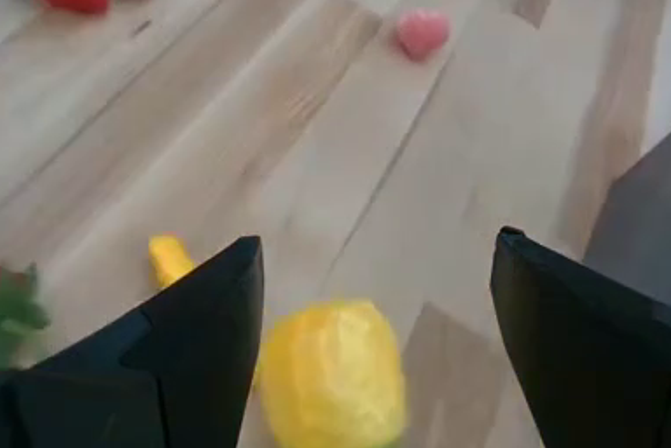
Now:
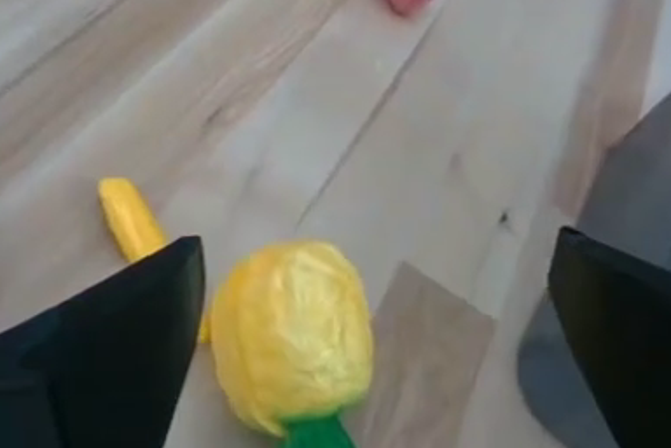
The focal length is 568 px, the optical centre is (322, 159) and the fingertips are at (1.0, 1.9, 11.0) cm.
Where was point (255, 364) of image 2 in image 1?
[306, 414]
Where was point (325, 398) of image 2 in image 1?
[368, 443]
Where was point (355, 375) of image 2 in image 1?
[393, 420]
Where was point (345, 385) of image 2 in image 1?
[384, 431]
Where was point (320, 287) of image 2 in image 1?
[361, 344]
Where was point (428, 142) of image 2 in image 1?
[447, 185]
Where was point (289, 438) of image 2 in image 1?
out of view
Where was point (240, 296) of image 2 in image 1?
[290, 351]
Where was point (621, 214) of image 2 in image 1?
[626, 247]
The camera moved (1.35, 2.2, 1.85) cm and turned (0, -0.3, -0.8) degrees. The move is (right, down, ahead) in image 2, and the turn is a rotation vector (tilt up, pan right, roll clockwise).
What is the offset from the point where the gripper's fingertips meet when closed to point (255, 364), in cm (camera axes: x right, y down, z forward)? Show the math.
In image 1: (306, 414)
Lens distortion: small
Without the rotation = (306, 414) rotated by (0, 0.3, 0.8) degrees = (305, 414)
Shift in x = 305 - 255 = 50 px
Pixels from centre = 305 - 322 = -17 px
Depth = (focal length * move right - pixels from centre * move ahead) / shift = (568 * 1.35 - (-17) * 1.85) / 50 = (766.8 - (-31.45)) / 50 = 798.25 / 50 = 16.0 cm
Right of the camera = (x - centre x) * depth / focal length = (255 - 322) * 16.0 / 568 = -1.9 cm
Down from the camera = (y - centre y) * depth / focal length = (364 - 159) * 16.0 / 568 = 5.8 cm
From the fingertips = (right, down, depth) - fingertips = (-1.9, 5.8, 16.0) - (1.0, 1.9, 11.0) = (-2.9, 3.9, 5.0) cm
Would closing now pinch that exact spot? no
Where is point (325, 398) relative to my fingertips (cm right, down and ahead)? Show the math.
In image 1: (368, 443)
Lens distortion: small
Without the rotation = (368, 443) rotated by (0, 0.3, 0.8) degrees = (367, 444)
Shift in y = 444 - 398 = 46 px
Pixels from centre = 444 - 159 = 285 px
Depth = (focal length * move down - pixels from centre * move ahead) / shift = (568 * 2.2 - 285 * 1.85) / 46 = (1249.6 - 527.25) / 46 = 722.35 / 46 = 15.7 cm
Right of the camera = (x - centre x) * depth / focal length = (325 - 322) * 15.7 / 568 = 0.1 cm
Down from the camera = (y - centre y) * depth / focal length = (398 - 159) * 15.7 / 568 = 6.6 cm
From the fingertips = (right, down, depth) - fingertips = (0.1, 6.6, 15.7) - (1.0, 1.9, 11.0) = (-0.9, 4.7, 4.7) cm
Would closing now pinch that exact spot? no
